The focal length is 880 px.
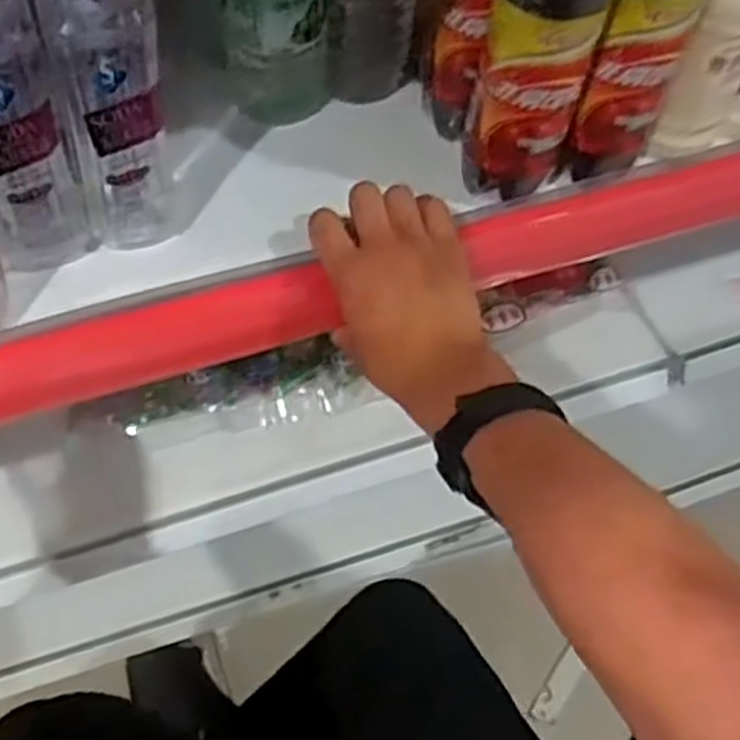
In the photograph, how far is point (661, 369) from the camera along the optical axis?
0.904 metres

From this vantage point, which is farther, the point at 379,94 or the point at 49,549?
the point at 49,549

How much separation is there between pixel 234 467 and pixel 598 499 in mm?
492

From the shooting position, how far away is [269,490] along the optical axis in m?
0.798

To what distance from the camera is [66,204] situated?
1.629ft

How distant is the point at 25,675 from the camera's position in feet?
3.147

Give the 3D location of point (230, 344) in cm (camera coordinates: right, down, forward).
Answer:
(-9.1, -1.6, 56.5)

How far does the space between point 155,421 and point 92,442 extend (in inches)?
2.32

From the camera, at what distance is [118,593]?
0.992 metres

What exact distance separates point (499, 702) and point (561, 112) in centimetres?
39.1

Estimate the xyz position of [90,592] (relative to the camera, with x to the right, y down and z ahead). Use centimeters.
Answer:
(-31.9, 25.4, 97.9)

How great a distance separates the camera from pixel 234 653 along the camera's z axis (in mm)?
1145

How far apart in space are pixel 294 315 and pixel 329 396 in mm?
275

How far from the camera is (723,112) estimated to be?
594mm

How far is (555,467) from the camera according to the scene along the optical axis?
0.382m

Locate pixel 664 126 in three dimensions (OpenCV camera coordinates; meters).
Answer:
(0.192, -0.159, 0.591)

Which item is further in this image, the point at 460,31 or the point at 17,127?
the point at 460,31

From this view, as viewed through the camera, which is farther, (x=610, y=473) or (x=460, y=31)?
(x=460, y=31)

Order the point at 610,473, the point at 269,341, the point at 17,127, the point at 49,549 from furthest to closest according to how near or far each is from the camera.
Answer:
the point at 49,549
the point at 269,341
the point at 17,127
the point at 610,473

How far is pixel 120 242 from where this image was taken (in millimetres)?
544

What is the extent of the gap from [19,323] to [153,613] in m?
0.595

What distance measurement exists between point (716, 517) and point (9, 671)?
112.5cm

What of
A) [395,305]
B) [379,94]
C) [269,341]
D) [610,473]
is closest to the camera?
[610,473]
